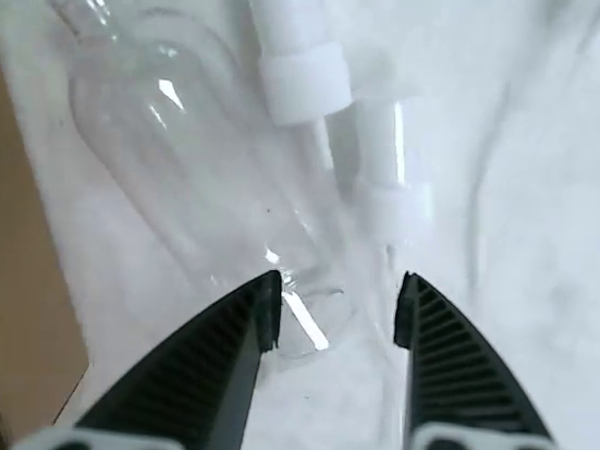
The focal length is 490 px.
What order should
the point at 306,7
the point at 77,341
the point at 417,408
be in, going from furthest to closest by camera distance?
1. the point at 77,341
2. the point at 306,7
3. the point at 417,408

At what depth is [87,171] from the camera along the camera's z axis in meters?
0.162

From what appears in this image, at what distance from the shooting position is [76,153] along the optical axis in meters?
0.160

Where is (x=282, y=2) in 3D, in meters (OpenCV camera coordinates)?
(-0.005, -0.058, 0.131)

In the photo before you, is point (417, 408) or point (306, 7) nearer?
point (417, 408)

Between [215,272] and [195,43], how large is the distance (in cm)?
7.5

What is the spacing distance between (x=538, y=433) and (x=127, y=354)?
0.500 feet

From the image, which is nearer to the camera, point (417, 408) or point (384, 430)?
point (417, 408)

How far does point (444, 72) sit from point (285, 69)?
0.046 m

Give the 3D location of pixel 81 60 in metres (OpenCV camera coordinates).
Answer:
(-0.065, -0.049, 0.149)

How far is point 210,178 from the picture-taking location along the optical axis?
0.523 ft

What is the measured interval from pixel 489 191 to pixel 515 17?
0.050 metres

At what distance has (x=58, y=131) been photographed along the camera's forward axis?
15.7 cm

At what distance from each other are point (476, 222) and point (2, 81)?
0.500 feet

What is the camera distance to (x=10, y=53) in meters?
0.148

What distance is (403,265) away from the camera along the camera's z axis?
0.171m

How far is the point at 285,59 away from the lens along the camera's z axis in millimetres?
133

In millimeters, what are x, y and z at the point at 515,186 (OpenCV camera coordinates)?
(68, -12, 154)

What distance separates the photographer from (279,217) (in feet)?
0.542

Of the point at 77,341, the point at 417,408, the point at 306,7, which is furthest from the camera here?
the point at 77,341

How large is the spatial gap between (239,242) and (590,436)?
16.6 centimetres

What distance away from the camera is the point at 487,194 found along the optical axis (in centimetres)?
15.6
